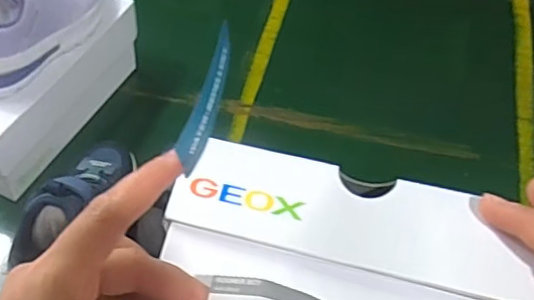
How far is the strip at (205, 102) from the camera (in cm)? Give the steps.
Opposite edges: (227, 22), (185, 175)
True size ≈ 7.1 cm
Apparent size = √((227 − 185)² + (175 − 22)²) = 159 px
Focal length ≈ 580 px
Distance from the camera = focal length × true size ÷ apparent size = 580 × 7.1 ÷ 159 = 25.9 cm
